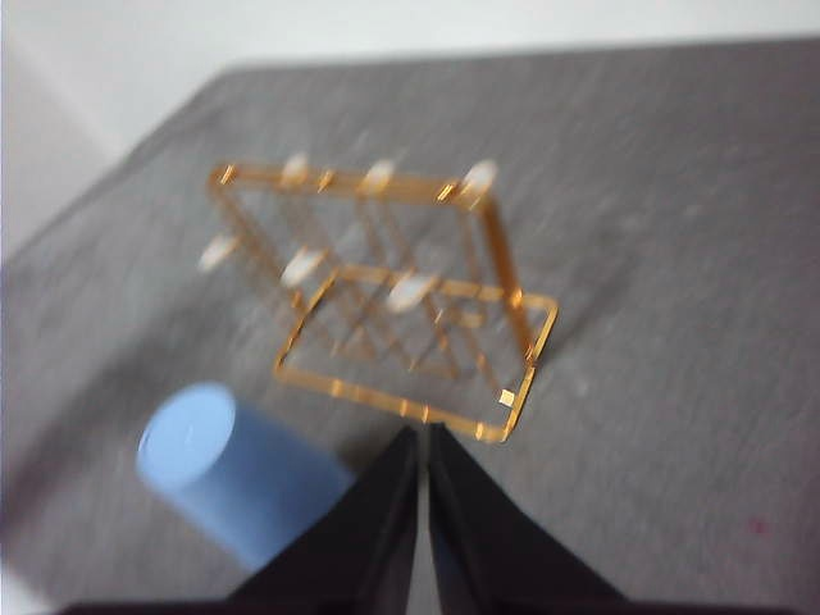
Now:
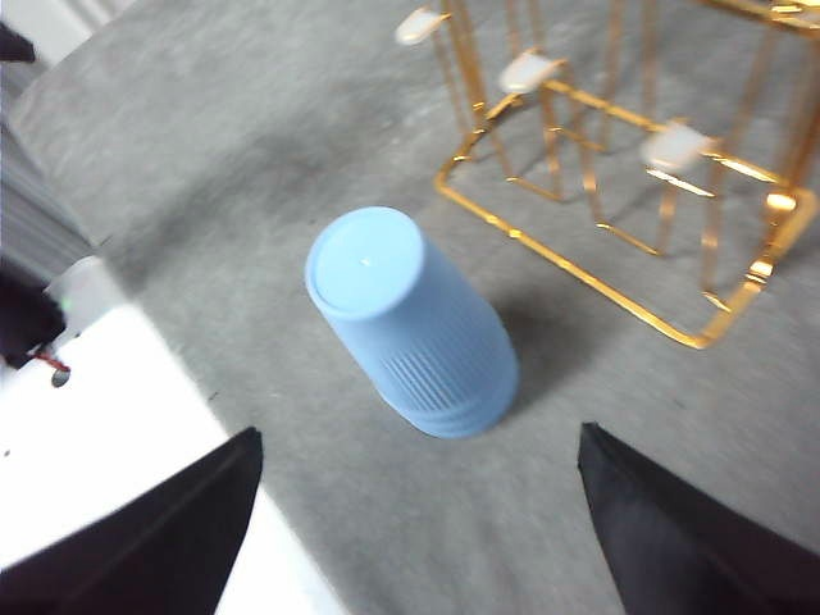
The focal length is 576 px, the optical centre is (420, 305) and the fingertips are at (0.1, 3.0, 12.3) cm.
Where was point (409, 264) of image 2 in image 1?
[227, 424]
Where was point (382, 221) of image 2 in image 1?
[201, 397]
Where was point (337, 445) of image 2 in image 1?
out of view
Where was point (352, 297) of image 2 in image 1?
[179, 462]
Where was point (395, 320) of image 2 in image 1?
[223, 475]
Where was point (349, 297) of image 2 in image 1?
[176, 463]
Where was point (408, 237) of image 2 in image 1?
[224, 403]
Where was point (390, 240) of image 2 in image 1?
[209, 409]
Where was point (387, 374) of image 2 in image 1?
[239, 534]
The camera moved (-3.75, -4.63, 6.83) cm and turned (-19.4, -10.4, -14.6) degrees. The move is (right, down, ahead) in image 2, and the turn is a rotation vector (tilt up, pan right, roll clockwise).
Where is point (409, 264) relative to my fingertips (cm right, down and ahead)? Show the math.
Same point in image 1: (227, 424)
Lens distortion: small
With the camera's turn undone = (227, 424) rotated by (19.4, 10.4, 14.6) degrees = (339, 190)
Disparity in y = 190 − 264 = -74 px
Pixels from centre = 190 − 305 = -115 px
Depth = (focal length × move down − pixels from centre × move ahead) / disparity = (576 × (-4.63) − (-115) × 6.83) / (-74) = (-2666.88 − (-785.45)) / (-74) = -1881.43 / (-74) = 25.4 cm
Right of the camera = (x − centre x) × depth / focal length = (409 − 420) × 25.4 / 576 = -0.5 cm
Down from the camera = (y − centre y) × depth / focal length = (264 − 305) × 25.4 / 576 = -1.8 cm
From the fingertips = (right, down, depth) − fingertips = (-0.5, -1.8, 25.4) − (0.1, 3.0, 12.3) = (-0.6, -4.8, 13.1) cm
Would closing now pinch that exact spot? no
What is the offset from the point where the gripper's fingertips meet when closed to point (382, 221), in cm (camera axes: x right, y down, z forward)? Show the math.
Same point in image 1: (201, 397)
Lens distortion: small
With the camera's turn undone = (201, 397) rotated by (19.4, 10.4, 14.6) degrees = (320, 158)
Disparity in y = 158 − 221 = -63 px
Pixels from centre = 158 − 305 = -147 px
Depth = (focal length × move down − pixels from centre × move ahead) / disparity = (576 × (-4.63) − (-147) × 6.83) / (-63) = (-2666.88 − (-1004.01)) / (-63) = -1662.87 / (-63) = 26.4 cm
Right of the camera = (x − centre x) × depth / focal length = (382 − 420) × 26.4 / 576 = -1.7 cm
Down from the camera = (y − centre y) × depth / focal length = (221 − 305) × 26.4 / 576 = -3.8 cm
From the fingertips = (right, down, depth) − fingertips = (-1.7, -3.8, 26.4) − (0.1, 3.0, 12.3) = (-1.8, -6.8, 14.1) cm
Would closing now pinch that exact spot? no
